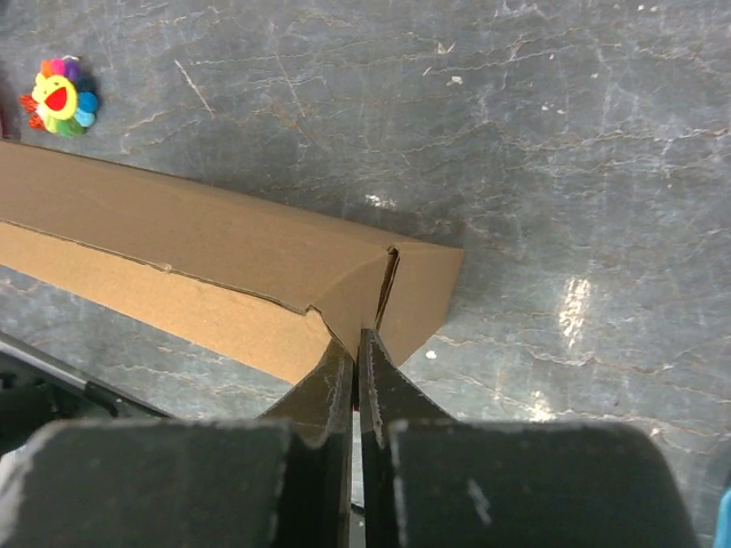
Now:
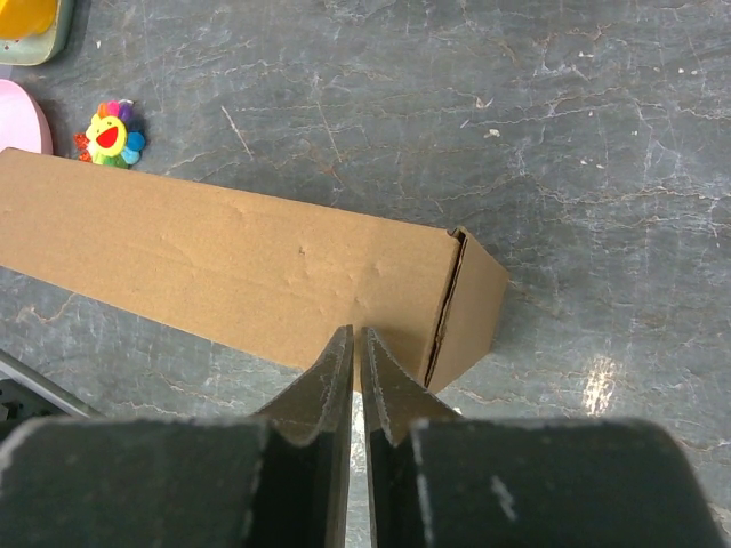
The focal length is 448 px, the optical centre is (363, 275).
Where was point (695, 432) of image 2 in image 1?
[643, 359]
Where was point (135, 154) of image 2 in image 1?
[89, 116]
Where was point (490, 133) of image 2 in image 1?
[453, 80]
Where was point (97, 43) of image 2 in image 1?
out of view
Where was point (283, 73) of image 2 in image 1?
[236, 21]
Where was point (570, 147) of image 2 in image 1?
[532, 93]
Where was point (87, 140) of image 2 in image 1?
[35, 103]
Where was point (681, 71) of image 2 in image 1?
[641, 8]
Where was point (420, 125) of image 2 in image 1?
[382, 73]
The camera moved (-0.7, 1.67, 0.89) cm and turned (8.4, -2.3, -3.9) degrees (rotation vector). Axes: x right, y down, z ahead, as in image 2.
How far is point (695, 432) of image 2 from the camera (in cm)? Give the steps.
In image 1: (643, 359)
Lens distortion: small
Without the rotation = (643, 359) rotated by (-8.4, 2.3, 3.9) degrees = (673, 454)
Disparity in x = 673 - 695 = -22 px
Pixels from centre = 673 - 363 = 310 px
Depth = (focal length * move right - pixels from centre * move ahead) / disparity = (448 * (-0.7) - 310 * 0.89) / (-22) = (-313.6 - 275.9) / (-22) = -589.5 / (-22) = 26.8 cm
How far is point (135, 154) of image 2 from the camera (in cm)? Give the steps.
In image 1: (89, 116)
Lens distortion: small
Without the rotation = (89, 116) rotated by (-8.4, 2.3, 3.9) degrees = (132, 173)
Disparity in y = 173 - 154 = 19 px
Pixels from centre = 173 - 275 = -102 px
Depth = (focal length * move down - pixels from centre * move ahead) / disparity = (448 * 1.67 - (-102) * 0.89) / 19 = (748.16 - (-90.78)) / 19 = 838.94 / 19 = 44.2 cm
